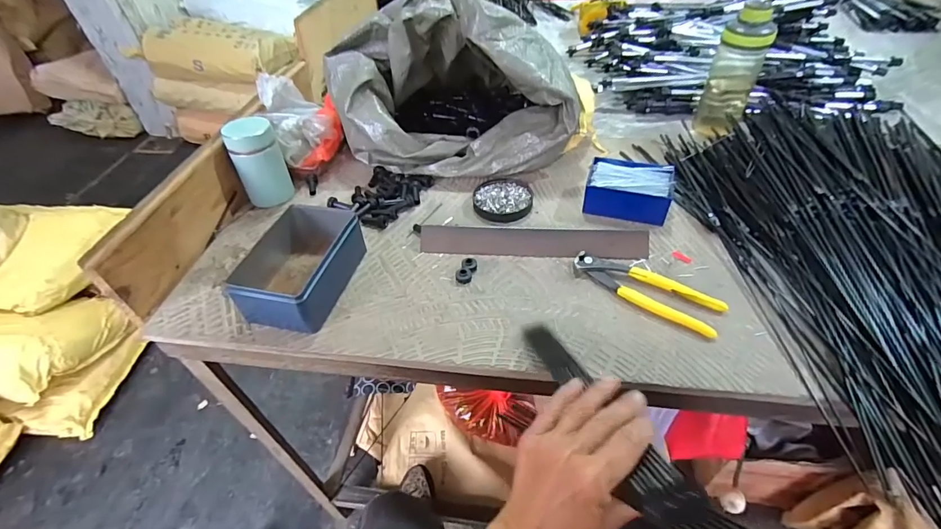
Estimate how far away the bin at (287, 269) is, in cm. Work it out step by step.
Opposite edges: (346, 210), (257, 324)
True span across the view ~ 17.1 cm
Span in the image = sqrt((346 - 257)**2 + (324 - 210)**2) = 145 px
Focal length ~ 440 px
Depth = focal length * true span / span in the image = 440 * 17.1 / 145 = 51.9 cm
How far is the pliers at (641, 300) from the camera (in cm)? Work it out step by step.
Opposite edges: (573, 265), (716, 330)
True span across the view ~ 17.7 cm
Span in the image = sqrt((716 - 573)**2 + (330 - 265)**2) = 157 px
Depth = focal length * true span / span in the image = 440 * 17.7 / 157 = 49.6 cm
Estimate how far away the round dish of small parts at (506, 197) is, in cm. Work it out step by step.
Opposite edges: (472, 199), (533, 199)
True span across the view ~ 8.8 cm
Span in the image = 533 - 472 = 61 px
Depth = focal length * true span / span in the image = 440 * 8.8 / 61 = 63.5 cm
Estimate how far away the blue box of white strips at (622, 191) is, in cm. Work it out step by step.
Opposite edges: (585, 184), (672, 198)
True span across the view ~ 12.0 cm
Span in the image = sqrt((672 - 585)**2 + (198 - 184)**2) = 88 px
Depth = focal length * true span / span in the image = 440 * 12.0 / 88 = 60.0 cm
